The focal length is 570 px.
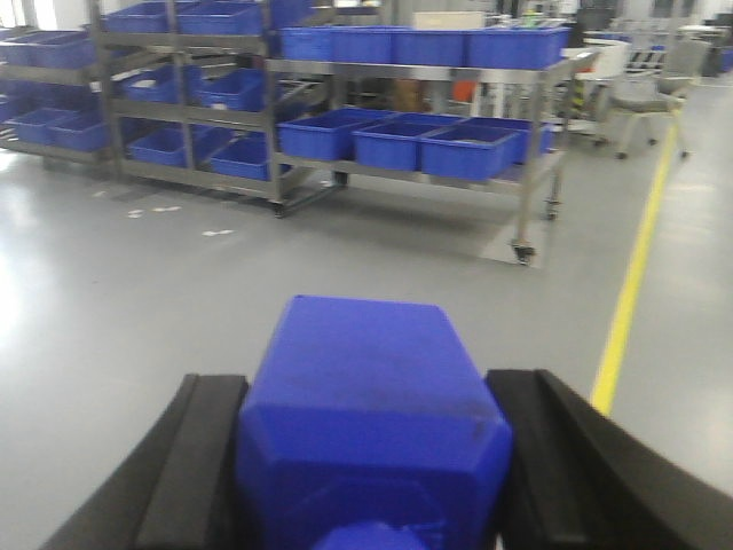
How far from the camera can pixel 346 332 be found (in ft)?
0.37

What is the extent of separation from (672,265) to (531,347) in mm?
963

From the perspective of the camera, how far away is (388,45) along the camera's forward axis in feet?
8.48

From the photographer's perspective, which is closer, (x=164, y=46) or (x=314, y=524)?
(x=314, y=524)

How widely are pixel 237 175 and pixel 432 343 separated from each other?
10.939 feet

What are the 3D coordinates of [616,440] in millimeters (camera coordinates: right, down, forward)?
(38, 28, 88)

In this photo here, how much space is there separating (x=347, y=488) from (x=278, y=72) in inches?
124.95

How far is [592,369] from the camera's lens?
5.972ft

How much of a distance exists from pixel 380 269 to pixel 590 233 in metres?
1.09

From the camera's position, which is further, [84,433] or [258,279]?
[258,279]

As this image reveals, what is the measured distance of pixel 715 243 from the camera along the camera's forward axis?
8.771 ft

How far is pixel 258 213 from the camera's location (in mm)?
3260

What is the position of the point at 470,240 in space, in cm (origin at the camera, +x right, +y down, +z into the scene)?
(51.6, -8.4, 280.9)

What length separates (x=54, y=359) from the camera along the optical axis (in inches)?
78.30

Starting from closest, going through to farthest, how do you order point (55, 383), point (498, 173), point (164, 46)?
point (55, 383) → point (498, 173) → point (164, 46)

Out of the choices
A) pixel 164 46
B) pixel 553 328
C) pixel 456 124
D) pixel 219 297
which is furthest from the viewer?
pixel 164 46

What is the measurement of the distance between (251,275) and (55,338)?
0.78 m

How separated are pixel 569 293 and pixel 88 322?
6.152 feet

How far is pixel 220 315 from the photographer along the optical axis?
2.22 m

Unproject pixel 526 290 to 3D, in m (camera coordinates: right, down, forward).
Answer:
(0.650, 0.134, 2.313)

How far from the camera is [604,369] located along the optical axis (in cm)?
181.9

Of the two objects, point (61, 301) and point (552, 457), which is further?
point (61, 301)

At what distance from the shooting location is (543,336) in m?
2.00
